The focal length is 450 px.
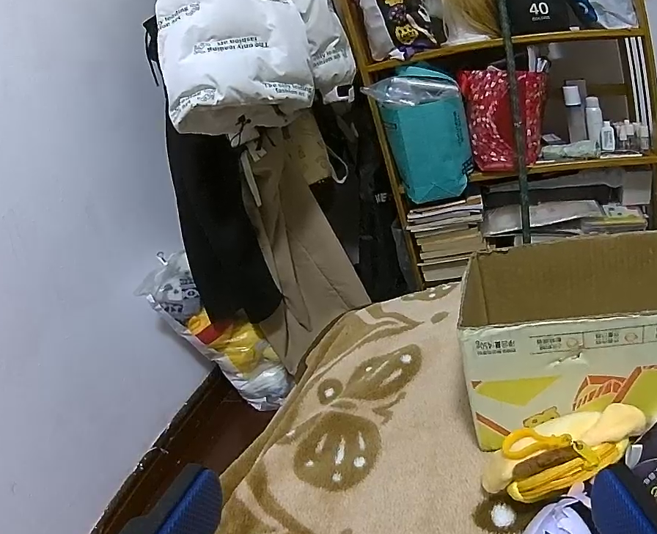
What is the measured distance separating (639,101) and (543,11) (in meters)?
0.40

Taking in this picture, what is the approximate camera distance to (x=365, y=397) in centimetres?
44.7

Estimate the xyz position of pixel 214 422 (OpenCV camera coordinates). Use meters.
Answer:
(-0.348, 0.442, 1.249)

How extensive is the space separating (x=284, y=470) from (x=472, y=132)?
2.934 feet

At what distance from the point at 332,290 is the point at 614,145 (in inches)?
32.66

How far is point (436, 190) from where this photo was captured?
105.7cm

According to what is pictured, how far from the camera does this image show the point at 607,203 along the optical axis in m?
1.02

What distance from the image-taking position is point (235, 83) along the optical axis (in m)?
0.71

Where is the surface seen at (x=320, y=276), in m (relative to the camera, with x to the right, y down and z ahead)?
(-0.020, 0.025, 1.167)

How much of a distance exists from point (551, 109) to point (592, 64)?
21.9 centimetres

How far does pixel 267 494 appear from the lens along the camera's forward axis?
368 mm

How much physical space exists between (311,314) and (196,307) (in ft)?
1.02

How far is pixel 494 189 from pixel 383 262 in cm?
36.0

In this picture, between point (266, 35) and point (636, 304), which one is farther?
point (266, 35)

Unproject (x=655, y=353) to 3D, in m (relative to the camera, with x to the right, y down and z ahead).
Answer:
(0.210, 0.050, 0.233)

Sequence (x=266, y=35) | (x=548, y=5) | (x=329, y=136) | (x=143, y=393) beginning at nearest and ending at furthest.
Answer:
(x=266, y=35) → (x=548, y=5) → (x=143, y=393) → (x=329, y=136)

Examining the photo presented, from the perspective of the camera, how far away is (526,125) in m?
0.95

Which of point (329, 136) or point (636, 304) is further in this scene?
point (329, 136)

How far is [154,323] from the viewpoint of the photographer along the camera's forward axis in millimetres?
1139

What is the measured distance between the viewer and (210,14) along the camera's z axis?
0.72 metres

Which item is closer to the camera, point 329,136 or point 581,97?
point 581,97

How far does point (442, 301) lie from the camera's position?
1.880ft

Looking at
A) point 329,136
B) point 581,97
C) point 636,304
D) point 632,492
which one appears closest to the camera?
point 632,492
